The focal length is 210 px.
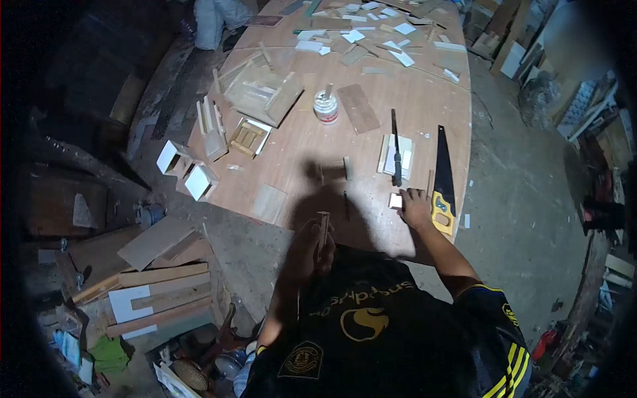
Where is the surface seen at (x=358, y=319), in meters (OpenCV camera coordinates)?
(0.047, 0.184, 0.294)

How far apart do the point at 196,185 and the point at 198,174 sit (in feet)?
0.141

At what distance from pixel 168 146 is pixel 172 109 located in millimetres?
1943

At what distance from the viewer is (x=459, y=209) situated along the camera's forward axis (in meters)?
0.669

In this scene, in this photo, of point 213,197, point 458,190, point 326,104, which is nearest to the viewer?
point 326,104

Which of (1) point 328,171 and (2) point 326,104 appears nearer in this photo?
(2) point 326,104

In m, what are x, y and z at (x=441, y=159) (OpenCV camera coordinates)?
(0.421, -0.176, 0.674)

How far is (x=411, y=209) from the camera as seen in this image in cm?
58.8

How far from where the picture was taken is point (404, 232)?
68.4 centimetres

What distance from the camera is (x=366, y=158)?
0.696m

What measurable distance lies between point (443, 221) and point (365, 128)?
439mm

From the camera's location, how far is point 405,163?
25.11 inches

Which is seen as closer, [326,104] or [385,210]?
[326,104]

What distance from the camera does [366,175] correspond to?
69.4 cm

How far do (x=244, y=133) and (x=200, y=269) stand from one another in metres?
1.350

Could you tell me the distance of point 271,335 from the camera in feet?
1.079

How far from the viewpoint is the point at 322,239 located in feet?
1.149

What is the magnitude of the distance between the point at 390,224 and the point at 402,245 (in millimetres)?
86

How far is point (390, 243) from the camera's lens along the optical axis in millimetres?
684

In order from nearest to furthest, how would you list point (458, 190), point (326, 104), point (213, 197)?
point (326, 104) < point (458, 190) < point (213, 197)

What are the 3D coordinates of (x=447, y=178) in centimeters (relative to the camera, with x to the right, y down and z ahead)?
(44.2, -10.2, 67.0)

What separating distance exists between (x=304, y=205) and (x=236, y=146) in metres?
0.345
